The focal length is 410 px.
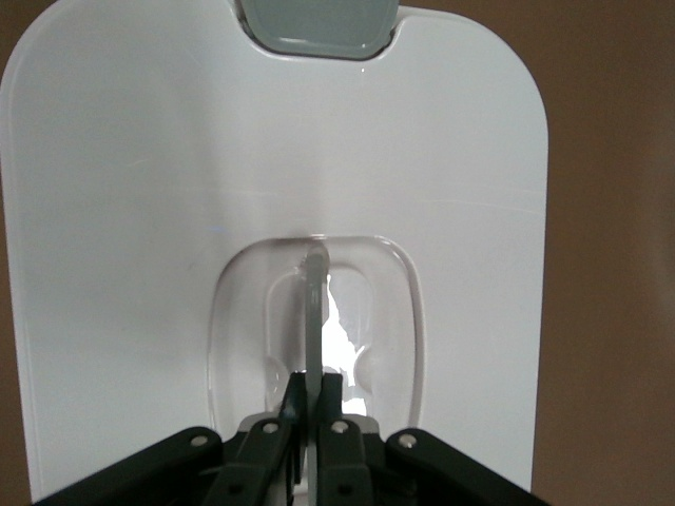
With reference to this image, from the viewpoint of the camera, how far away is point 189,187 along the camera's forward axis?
7.22 inches

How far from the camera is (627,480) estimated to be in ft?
1.54

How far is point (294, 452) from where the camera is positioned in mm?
126

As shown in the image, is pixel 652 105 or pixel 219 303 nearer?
pixel 219 303

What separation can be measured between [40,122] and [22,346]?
0.297ft

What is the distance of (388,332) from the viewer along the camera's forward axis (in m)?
0.21

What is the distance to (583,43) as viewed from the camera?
1.380 feet

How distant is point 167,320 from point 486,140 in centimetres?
17.9

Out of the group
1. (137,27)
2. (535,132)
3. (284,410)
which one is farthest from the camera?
(535,132)

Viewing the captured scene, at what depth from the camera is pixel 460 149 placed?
0.21m

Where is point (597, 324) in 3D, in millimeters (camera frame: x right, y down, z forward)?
(281, 73, 444)

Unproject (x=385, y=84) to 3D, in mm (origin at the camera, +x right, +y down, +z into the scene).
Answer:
(22, -84, 199)

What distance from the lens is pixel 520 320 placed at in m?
0.22

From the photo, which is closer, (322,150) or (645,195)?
(322,150)

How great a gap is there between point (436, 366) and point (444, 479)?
12.7cm

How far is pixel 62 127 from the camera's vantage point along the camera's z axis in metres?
0.16

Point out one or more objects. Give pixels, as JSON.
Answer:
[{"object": "clear handle", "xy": [313, 300]}]

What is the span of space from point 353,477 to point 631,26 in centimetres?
54.9
